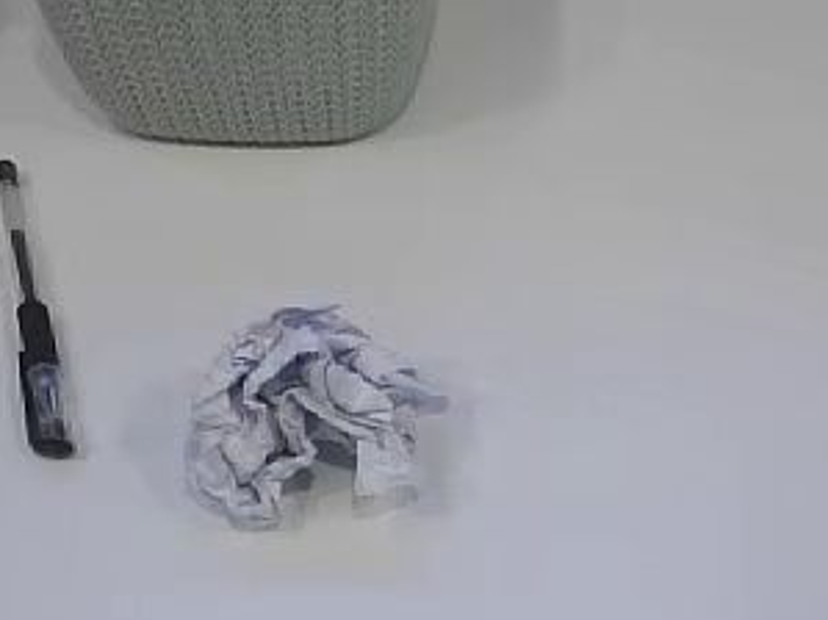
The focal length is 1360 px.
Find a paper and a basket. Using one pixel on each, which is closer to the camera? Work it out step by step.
Paper: at (303, 391), depth ≈ 39.6 cm
Basket: at (217, 12), depth ≈ 46.6 cm
Compare the depths: 39.6 < 46.6
Closer: paper
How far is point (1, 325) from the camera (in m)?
0.466
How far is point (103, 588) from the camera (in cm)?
39.9
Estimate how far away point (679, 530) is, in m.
0.410
